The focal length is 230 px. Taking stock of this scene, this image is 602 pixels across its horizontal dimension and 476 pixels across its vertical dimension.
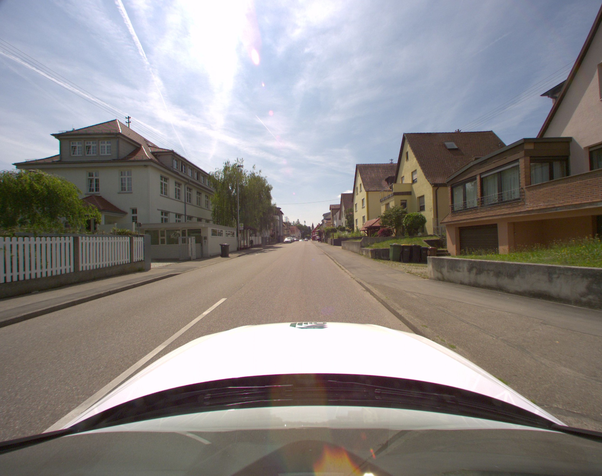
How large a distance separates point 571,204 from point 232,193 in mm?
29540

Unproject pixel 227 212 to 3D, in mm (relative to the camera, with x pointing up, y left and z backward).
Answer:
(2853, 9170, -26658)

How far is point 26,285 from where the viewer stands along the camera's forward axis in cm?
644

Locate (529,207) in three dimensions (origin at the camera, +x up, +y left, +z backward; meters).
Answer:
(1.16, -8.96, -9.00)

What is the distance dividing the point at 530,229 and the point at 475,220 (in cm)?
224

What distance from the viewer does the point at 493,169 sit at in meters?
10.7

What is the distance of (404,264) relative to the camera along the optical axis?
11.3 m

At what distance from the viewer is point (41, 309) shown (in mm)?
5085

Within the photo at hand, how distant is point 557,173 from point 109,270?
19.0 metres

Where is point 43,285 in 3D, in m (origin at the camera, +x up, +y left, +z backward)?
(-1.45, 7.97, -6.86)

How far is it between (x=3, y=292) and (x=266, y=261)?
974 centimetres

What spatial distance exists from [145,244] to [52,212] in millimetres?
3358

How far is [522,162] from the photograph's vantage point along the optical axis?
30.3 feet

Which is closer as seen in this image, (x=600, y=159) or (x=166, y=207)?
(x=600, y=159)

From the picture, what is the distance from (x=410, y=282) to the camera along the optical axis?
6353 millimetres

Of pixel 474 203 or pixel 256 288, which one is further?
pixel 474 203

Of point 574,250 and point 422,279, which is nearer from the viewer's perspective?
point 574,250

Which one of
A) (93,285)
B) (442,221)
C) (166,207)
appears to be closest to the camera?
(93,285)

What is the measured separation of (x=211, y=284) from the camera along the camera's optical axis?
7.62 meters

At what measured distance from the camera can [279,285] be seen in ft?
23.6

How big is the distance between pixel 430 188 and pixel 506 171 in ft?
29.9

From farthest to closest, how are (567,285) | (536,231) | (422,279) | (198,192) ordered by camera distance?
1. (198,192)
2. (536,231)
3. (422,279)
4. (567,285)

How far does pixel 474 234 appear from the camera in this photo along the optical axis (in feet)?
41.2
